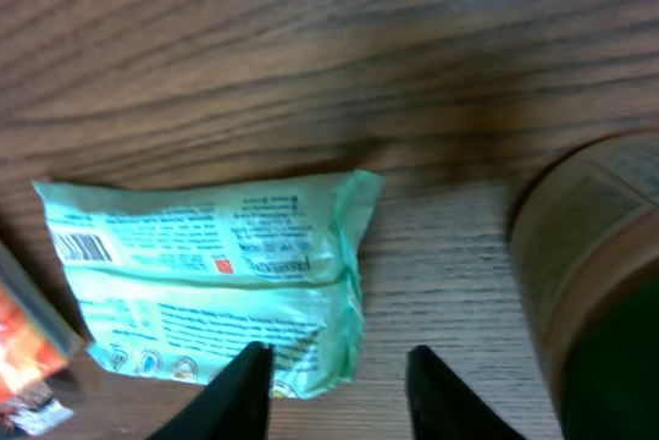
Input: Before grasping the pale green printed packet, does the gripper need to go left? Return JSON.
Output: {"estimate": true}
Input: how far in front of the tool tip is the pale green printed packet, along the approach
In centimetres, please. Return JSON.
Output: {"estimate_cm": 3.4}
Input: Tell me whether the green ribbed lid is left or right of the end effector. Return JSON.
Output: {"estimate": "right"}
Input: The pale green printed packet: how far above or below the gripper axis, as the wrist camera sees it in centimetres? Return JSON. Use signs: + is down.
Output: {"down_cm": -0.5}
